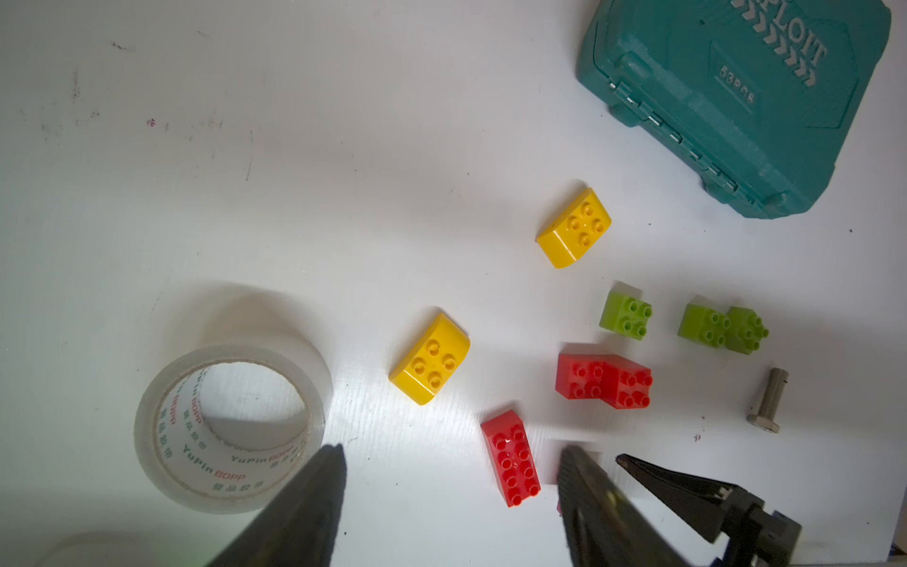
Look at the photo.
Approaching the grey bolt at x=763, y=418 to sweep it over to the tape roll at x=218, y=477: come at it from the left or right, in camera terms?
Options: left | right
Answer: right
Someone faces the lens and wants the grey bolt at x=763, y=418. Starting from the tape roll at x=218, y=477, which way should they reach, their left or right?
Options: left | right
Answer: left
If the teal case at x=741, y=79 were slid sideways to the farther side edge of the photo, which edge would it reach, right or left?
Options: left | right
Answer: left
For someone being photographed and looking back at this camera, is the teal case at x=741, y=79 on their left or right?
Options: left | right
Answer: left
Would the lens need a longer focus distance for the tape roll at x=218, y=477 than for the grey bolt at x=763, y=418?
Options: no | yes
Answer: no
